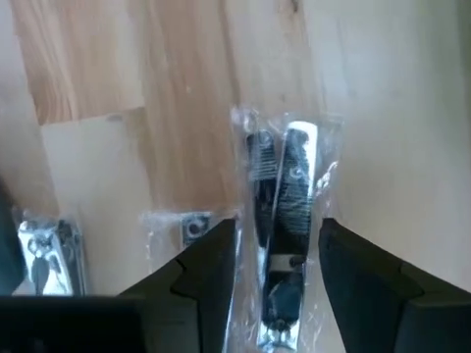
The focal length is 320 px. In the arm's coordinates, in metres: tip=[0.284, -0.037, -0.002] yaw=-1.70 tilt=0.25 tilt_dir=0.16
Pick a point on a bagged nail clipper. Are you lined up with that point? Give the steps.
Bagged nail clipper: pixel (49, 235)
Where the gripper would land: (277, 231)
Error right in the picture ≈ -0.080 m
Error up in the picture ≈ -0.002 m
Picture right, in the arm's axes = (cos(yaw), sin(yaw)) = (cos(-1.70), sin(-1.70)) = (-0.129, -0.992)
Picture up, in the arm's axes = (-sin(yaw), cos(yaw)) = (0.992, -0.129)
Move = error right × picture right + error up × picture up = -0.080 × (-0.129, -0.992) + (-0.002) × (0.992, -0.129) = (0.008, 0.080) m
Goal = tip + move = (0.284, -0.037) + (0.008, 0.080) = (0.292, 0.043) m
Length of the move = √(0.008² + 0.080²) = 0.080 m
Lined up (within 0.02 m)? 0.080 ≥ 0.02, so no
